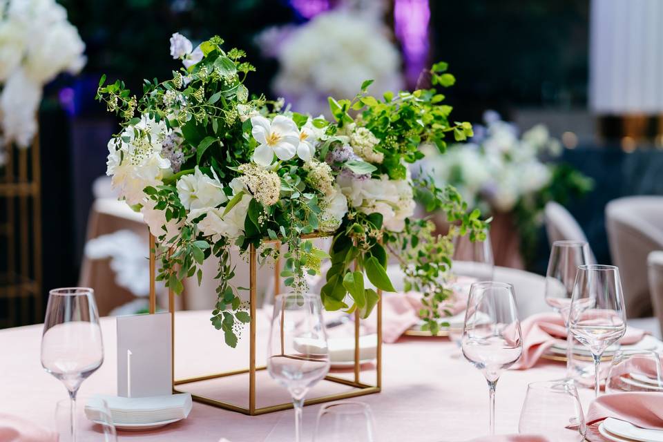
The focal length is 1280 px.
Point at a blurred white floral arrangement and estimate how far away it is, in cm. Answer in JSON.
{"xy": [509, 174], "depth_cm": 420.2}
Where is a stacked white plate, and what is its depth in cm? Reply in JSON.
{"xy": [140, 411], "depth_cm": 179.0}
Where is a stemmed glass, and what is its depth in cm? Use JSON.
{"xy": [492, 333], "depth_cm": 172.0}
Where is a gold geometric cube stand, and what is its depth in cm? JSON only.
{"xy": [251, 361], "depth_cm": 184.2}
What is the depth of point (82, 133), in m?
4.890
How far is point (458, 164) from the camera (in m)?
4.239
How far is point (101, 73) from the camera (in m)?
4.698
